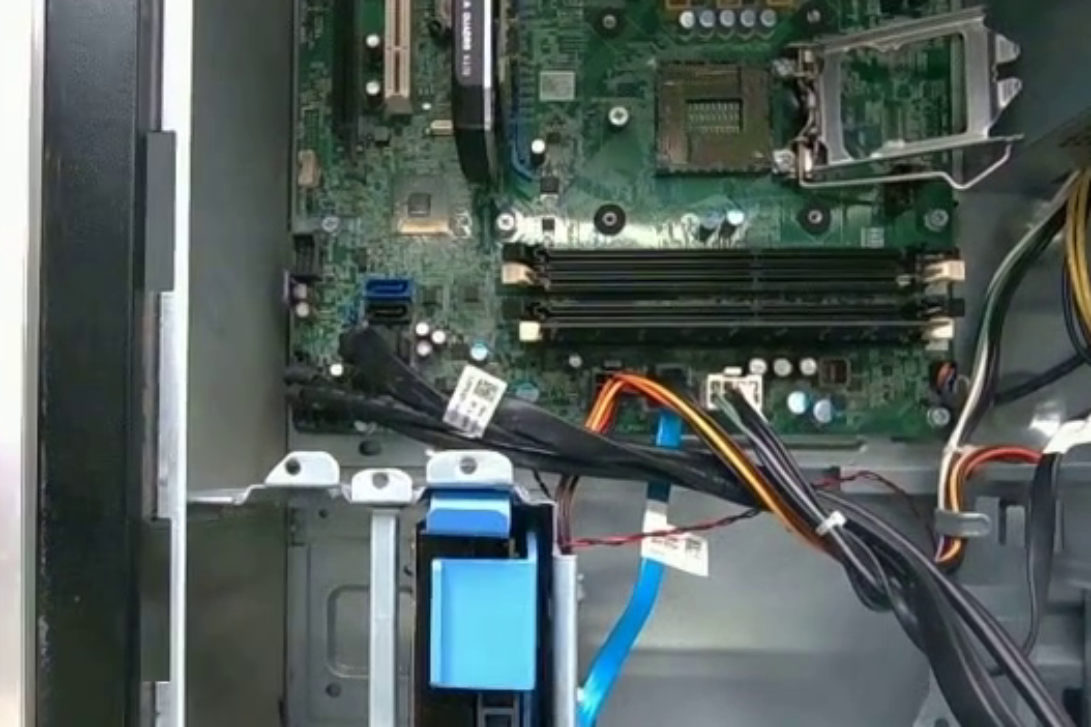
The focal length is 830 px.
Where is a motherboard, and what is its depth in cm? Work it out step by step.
Position in the image: (547, 185)
Opposite edges: (295, 195), (951, 195)
Apparent span = 951 - 295 = 656 px
True span ≈ 24.2 cm
Depth = focal length × true span / apparent span = 830 × 24.2 / 656 = 30.6 cm
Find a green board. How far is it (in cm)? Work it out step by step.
Position in the image: (580, 65)
Opposite edges: (298, 181), (948, 197)
Apparent span = √((948 - 298)² + (197 - 181)²) = 650 px
True span ≈ 23.9 cm
Depth = focal length × true span / apparent span = 830 × 23.9 / 650 = 30.5 cm
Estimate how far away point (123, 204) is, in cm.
15.5
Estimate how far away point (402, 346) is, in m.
0.290
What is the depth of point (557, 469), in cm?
24.9
